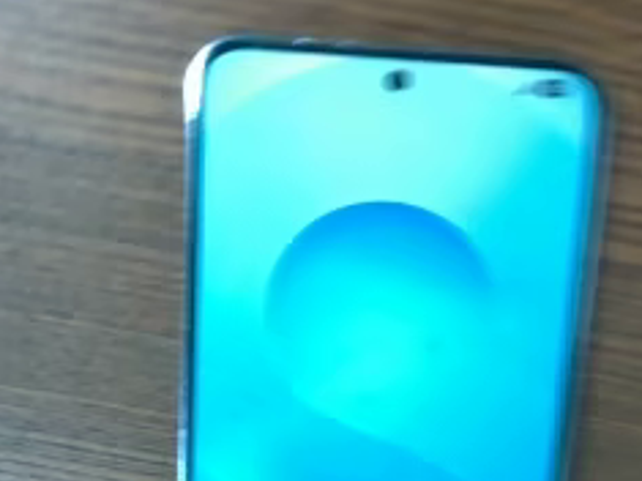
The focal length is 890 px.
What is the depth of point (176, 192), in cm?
16.6
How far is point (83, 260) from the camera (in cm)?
16.9
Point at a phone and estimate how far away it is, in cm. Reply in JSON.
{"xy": [394, 189], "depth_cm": 15.6}
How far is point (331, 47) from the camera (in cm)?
15.8
